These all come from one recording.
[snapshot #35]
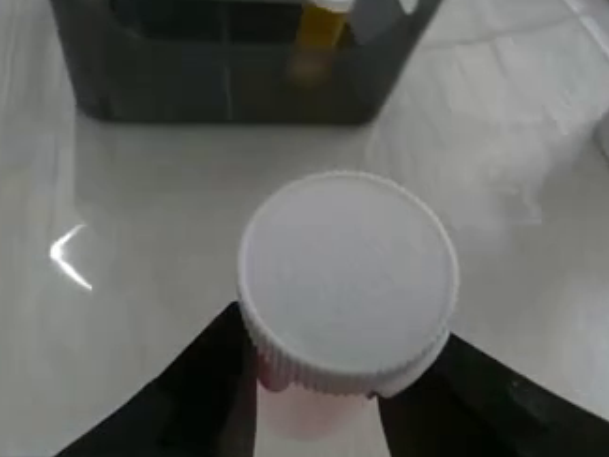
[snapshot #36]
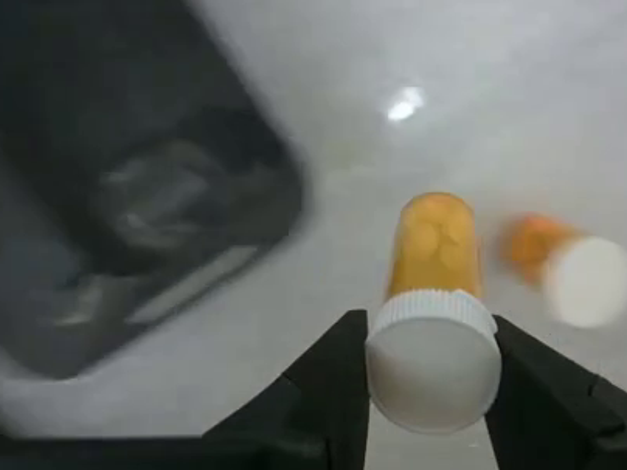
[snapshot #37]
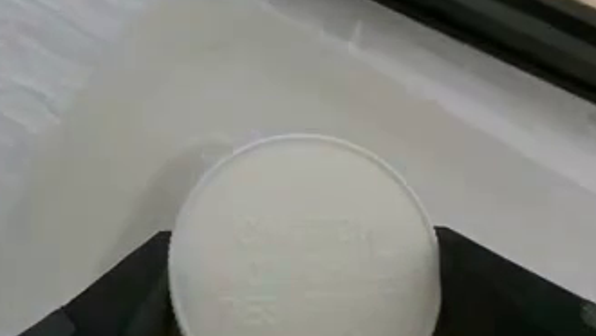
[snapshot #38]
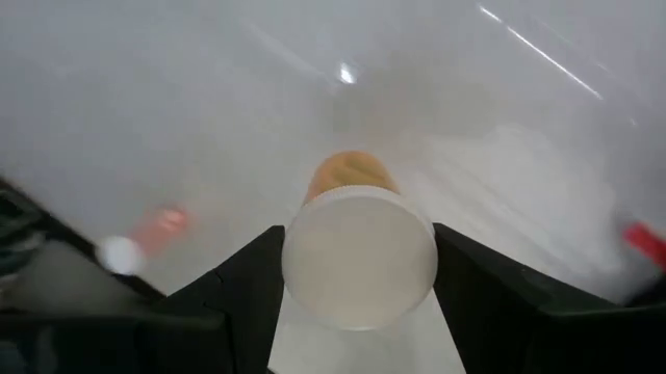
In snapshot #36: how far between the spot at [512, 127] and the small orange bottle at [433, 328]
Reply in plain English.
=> The Euclidean distance from the spot at [512, 127] to the small orange bottle at [433, 328] measures 9.1 inches.
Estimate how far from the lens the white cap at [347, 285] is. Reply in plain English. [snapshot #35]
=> From where the picture was taken, the white cap at [347, 285] is about 2.8 inches away.
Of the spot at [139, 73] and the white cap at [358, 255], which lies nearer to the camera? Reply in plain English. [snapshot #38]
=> Comparing how far the spot at [139, 73] and the white cap at [358, 255] are from the camera, the nearer is the white cap at [358, 255].
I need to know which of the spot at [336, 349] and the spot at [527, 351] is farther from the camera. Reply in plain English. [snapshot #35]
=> Between the spot at [336, 349] and the spot at [527, 351], the greater distance from the camera belongs to the spot at [527, 351].
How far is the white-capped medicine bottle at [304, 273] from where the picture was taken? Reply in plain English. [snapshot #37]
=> From where the picture was taken, the white-capped medicine bottle at [304, 273] is about 4.1 inches away.
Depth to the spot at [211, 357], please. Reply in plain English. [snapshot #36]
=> The estimated depth of the spot at [211, 357] from the camera is 12.6 inches.
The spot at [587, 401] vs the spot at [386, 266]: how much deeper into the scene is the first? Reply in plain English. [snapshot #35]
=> The depth offset of the spot at [587, 401] relative to the spot at [386, 266] is 7.8 inches.
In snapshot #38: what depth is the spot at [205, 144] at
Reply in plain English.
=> The depth of the spot at [205, 144] is 10.5 inches.
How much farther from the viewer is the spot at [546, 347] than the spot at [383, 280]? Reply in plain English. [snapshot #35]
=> The spot at [546, 347] sits deeper in the scene than the spot at [383, 280], by 8.3 inches.
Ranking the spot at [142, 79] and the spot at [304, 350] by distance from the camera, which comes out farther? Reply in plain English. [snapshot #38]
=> Of the two, the spot at [142, 79] and the spot at [304, 350], the farther is the spot at [304, 350].
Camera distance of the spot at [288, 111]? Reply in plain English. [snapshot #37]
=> The spot at [288, 111] is at a depth of 7.1 inches.
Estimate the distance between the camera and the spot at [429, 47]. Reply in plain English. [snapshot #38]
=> In camera coordinates, the spot at [429, 47] has a depth of 8.0 inches.
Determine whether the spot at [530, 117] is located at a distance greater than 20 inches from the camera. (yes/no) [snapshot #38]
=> No
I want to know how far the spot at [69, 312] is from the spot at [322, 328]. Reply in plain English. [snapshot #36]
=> Measured in 3D, the distance from the spot at [69, 312] to the spot at [322, 328] is 5.7 inches.
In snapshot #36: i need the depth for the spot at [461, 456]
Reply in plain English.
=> From the lens, the spot at [461, 456] is about 13.9 inches away.
